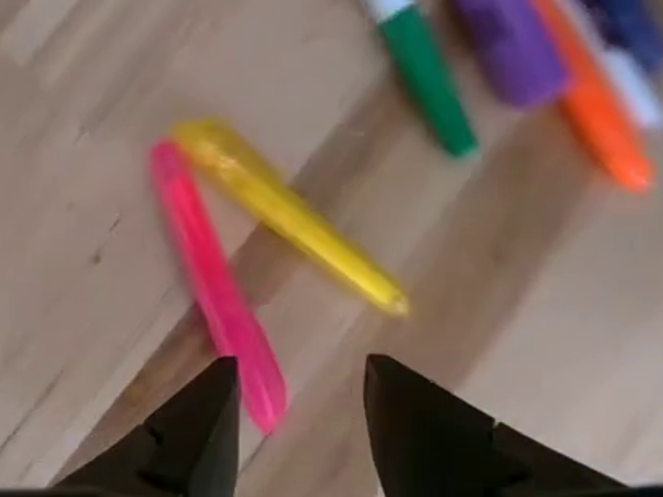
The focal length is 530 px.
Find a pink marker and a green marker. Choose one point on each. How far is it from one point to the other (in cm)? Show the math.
Pink marker: at (214, 285), depth ≈ 15.4 cm
Green marker: at (424, 74), depth ≈ 15.7 cm
Difference across the image ≈ 8.9 cm
Depth difference = 15.7 - 15.4 = 0.3 cm
Straight-line distance = sqrt(difference across the image^2 + depth difference^2) = sqrt(8.9^2 + 0.3^2) = 8.9 cm
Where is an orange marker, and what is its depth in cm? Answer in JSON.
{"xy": [600, 111], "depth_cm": 16.8}
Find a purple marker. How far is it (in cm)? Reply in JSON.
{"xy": [509, 51], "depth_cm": 15.6}
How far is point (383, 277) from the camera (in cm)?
16.5
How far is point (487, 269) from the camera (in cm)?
17.5
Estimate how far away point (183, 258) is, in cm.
15.6
